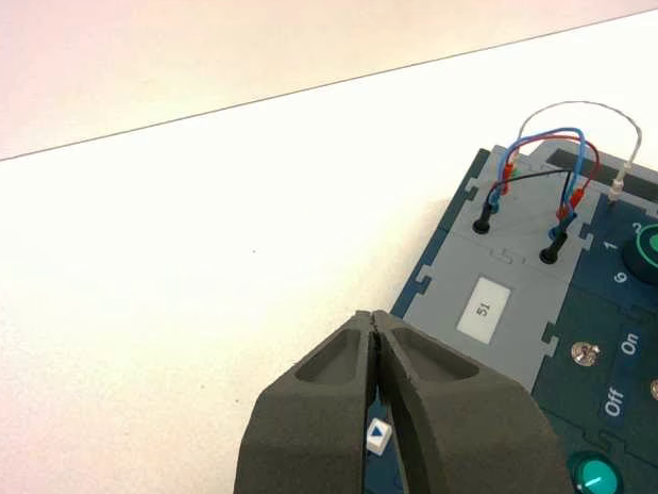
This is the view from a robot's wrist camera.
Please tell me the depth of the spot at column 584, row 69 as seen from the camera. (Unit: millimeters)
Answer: 593
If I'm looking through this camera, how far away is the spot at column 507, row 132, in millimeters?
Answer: 540
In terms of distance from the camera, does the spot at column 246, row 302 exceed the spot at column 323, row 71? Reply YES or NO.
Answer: NO.
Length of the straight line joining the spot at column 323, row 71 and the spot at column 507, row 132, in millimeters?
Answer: 237
